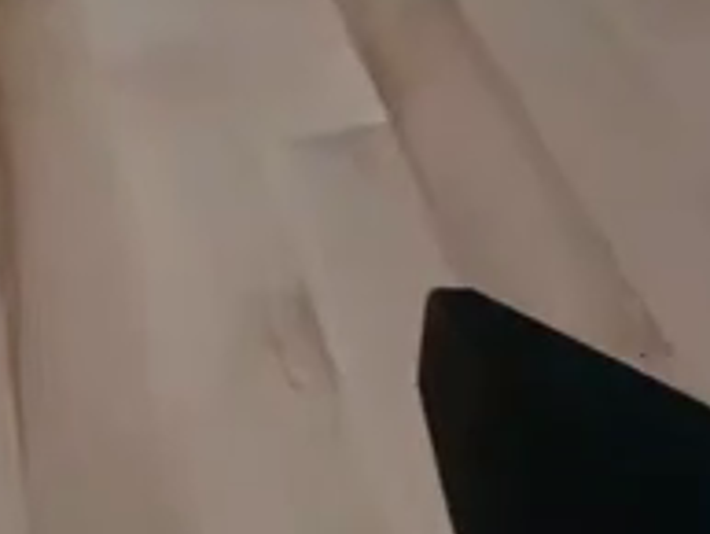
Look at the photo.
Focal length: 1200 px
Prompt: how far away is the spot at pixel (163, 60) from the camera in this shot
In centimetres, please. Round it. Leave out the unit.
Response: 43

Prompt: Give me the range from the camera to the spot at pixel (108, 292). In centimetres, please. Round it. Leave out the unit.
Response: 36

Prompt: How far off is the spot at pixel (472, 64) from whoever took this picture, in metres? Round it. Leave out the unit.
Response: 0.43

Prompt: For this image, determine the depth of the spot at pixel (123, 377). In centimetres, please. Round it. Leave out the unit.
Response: 34

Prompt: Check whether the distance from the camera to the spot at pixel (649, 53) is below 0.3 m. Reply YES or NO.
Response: NO

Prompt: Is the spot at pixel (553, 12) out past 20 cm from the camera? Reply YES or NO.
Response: YES

